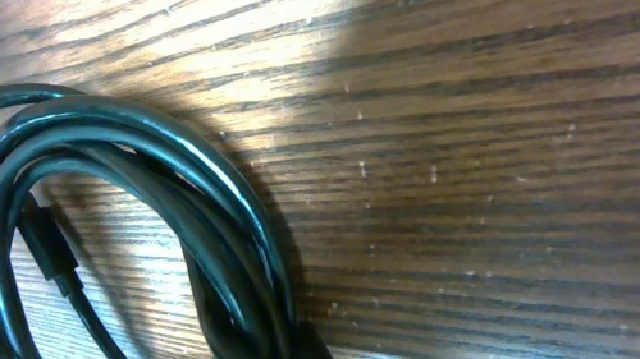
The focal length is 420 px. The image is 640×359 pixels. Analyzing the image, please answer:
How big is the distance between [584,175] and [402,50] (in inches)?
1.32

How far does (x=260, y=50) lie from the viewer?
7.9 cm

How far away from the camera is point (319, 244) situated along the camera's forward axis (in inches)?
3.50

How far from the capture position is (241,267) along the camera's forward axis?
0.085 m

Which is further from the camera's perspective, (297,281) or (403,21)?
(297,281)

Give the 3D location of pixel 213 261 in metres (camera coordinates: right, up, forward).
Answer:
(-0.022, -0.017, 0.082)

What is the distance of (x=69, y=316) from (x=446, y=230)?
14.3 cm

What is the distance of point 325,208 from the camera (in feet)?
0.280

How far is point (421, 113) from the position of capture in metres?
0.071

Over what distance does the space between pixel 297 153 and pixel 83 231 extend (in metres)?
0.084

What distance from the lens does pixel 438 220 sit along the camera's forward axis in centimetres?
7.7

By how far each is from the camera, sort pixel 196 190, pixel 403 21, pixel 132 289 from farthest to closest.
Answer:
pixel 132 289 > pixel 196 190 > pixel 403 21

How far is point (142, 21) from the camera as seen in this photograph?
0.288ft

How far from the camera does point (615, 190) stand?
2.52 inches

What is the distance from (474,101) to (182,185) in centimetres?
5.9

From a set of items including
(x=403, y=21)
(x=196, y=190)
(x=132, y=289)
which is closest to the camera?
(x=403, y=21)

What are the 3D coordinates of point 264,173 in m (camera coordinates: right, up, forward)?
(-0.012, 0.001, 0.089)

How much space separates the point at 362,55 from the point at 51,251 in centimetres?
11.2

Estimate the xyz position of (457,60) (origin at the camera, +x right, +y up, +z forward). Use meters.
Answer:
(0.021, 0.018, 0.066)

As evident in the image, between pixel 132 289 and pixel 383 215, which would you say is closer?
pixel 383 215

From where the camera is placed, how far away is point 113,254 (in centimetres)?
12.2

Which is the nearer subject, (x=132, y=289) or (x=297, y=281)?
(x=297, y=281)

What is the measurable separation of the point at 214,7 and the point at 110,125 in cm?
3.3
